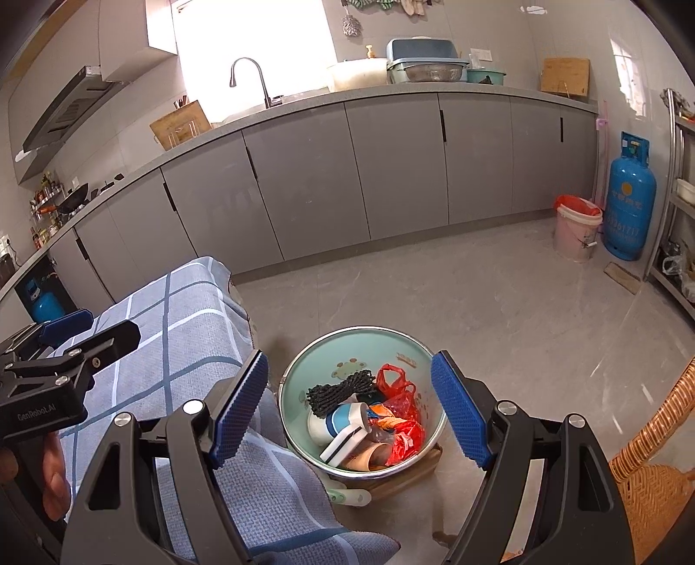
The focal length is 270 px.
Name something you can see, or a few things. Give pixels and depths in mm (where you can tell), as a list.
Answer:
- red liner [581, 206]
- pale green basin [391, 343]: 392 mm
- wicker chair [657, 500]
- red plastic bag [398, 385]: 417 mm
- black net scrubber [343, 389]
- blue gas cylinder [630, 204]

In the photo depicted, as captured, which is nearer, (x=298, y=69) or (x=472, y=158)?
(x=472, y=158)

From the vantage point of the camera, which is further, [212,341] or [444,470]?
[444,470]

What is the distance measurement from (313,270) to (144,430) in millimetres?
1250

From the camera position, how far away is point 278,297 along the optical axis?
1.19m

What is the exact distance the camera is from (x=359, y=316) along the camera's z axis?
1.00m

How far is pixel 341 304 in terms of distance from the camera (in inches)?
42.37

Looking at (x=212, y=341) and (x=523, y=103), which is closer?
(x=212, y=341)

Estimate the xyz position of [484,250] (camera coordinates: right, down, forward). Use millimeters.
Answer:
(654, -172, 1162)

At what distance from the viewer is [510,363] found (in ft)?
2.27

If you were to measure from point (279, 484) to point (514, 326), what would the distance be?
0.89 metres

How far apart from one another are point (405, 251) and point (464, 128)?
0.67m

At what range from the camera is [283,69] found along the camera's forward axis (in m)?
1.15

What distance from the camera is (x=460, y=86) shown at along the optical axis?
83.8 cm

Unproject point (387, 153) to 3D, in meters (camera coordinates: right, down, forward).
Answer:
(0.165, -0.555, 1.023)

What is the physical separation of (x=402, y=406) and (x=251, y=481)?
0.30 metres

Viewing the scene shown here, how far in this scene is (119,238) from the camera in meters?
1.04

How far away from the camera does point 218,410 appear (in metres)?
0.07
